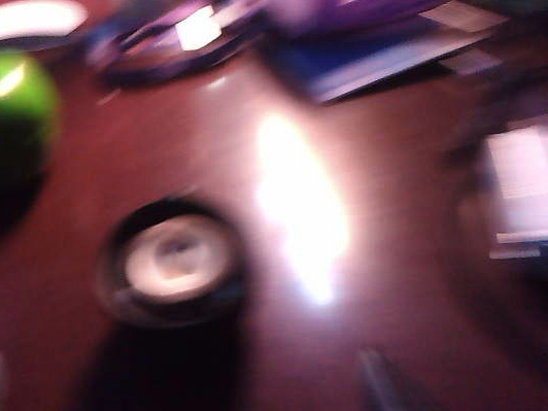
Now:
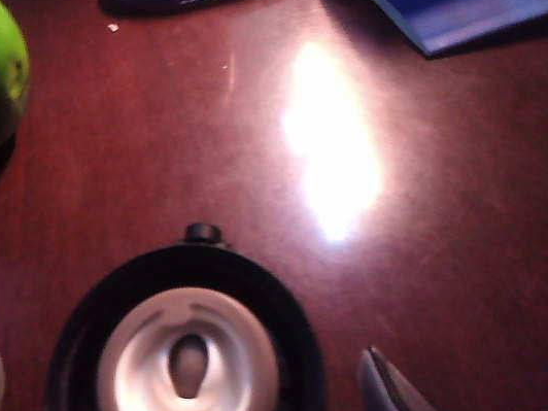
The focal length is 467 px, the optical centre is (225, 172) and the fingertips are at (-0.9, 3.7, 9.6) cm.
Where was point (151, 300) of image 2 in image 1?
[155, 228]
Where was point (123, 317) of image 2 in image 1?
[139, 239]
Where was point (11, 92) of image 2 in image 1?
[45, 138]
